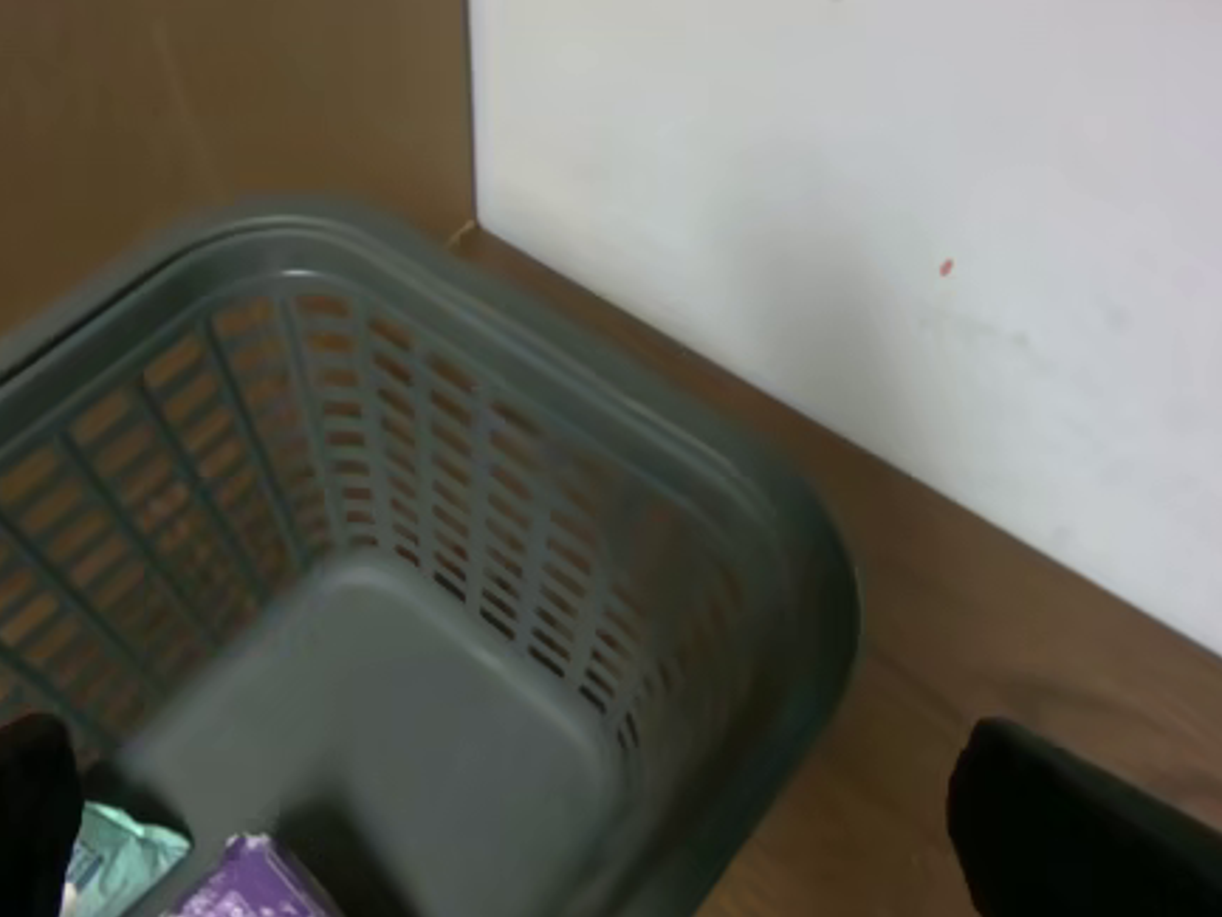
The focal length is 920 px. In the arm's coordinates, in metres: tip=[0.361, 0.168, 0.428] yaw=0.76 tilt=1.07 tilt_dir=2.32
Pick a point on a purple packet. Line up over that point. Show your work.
Purple packet: at (272, 904)
Where the gripper would land: below the picture
Offset right in the picture ≈ -0.094 m
Offset up in the picture ≈ 0.036 m
Picture right, in the arm's axes = (cos(yaw), sin(yaw)) = (cos(0.76), sin(0.76)) = (0.725, 0.689)
Picture up, in the arm's axes = (-sin(yaw), cos(yaw)) = (-0.689, 0.725)
Move = offset right · picture right + offset up · picture up = -0.094 · (0.725, 0.689) + 0.036 · (-0.689, 0.725) = (-0.093, -0.039) m
New position = tip + move = (0.361, 0.168) + (-0.093, -0.039) = (0.268, 0.129) m
Distance to move = √((-0.093)² + (-0.039)²) = 0.101 m
Lined up already (within 0.02 m)? 0.101 ≥ 0.02, so no
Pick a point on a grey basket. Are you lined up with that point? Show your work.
Grey basket: at (788, 571)
Where the gripper would land: below the picture
Offset right in the picture ≈ 0.091 m
Offset up in the picture ≈ 0.109 m
Picture right, in the arm's axes = (cos(yaw), sin(yaw)) = (cos(0.76), sin(0.76)) = (0.725, 0.689)
Picture up, in the arm's axes = (-sin(yaw), cos(yaw)) = (-0.689, 0.725)
Move = offset right · picture right + offset up · picture up = 0.091 · (0.725, 0.689) + 0.109 · (-0.689, 0.725) = (-0.009, 0.142) m
New position = tip + move = (0.361, 0.168) + (-0.009, 0.142) = (0.352, 0.310) m
Distance to move = √((-0.009)² + 0.142²) = 0.142 m
Lined up (within 0.02 m)? 0.142 ≥ 0.02, so no
